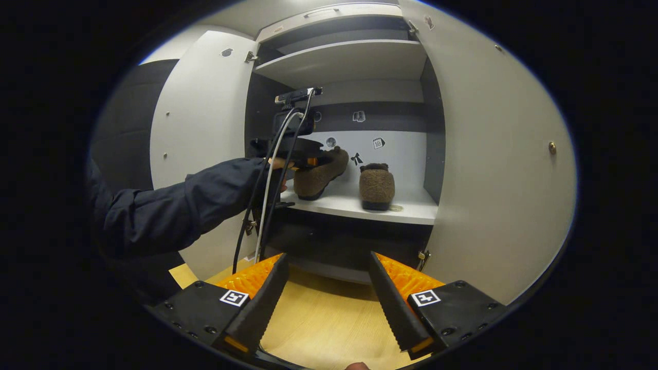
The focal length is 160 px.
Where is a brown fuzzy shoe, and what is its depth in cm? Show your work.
Position in the image: (376, 180)
Endpoints: (359, 187), (394, 187)
Size in the image = 394 - 359 = 35 px
Physical size ≈ 7.1 cm
Depth = focal length × physical size / size in the image = 160 × 7.1 / 35 = 32.5 cm
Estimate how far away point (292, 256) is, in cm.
42.3
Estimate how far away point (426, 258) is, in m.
0.26
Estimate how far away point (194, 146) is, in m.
0.25
